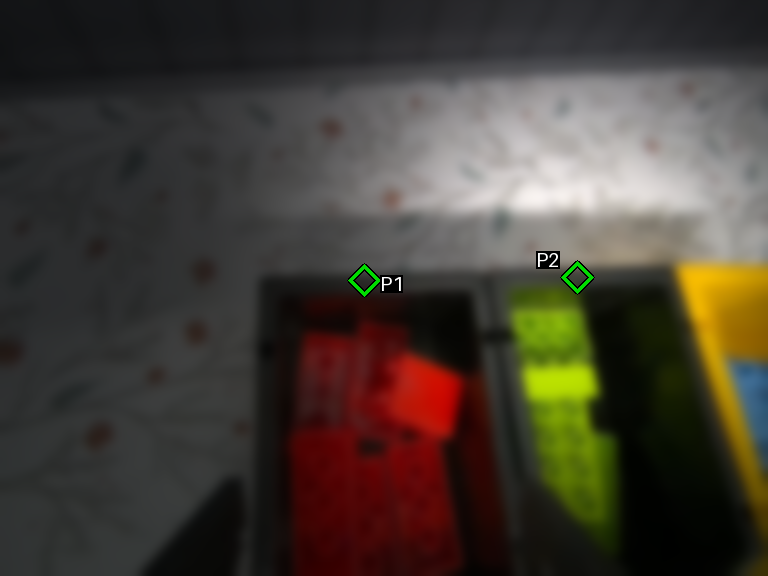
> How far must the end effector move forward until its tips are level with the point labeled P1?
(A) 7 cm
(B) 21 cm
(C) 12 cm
(C) 12 cm
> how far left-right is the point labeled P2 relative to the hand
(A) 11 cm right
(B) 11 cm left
(A) 11 cm right
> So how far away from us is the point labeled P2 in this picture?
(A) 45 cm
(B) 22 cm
(B) 22 cm
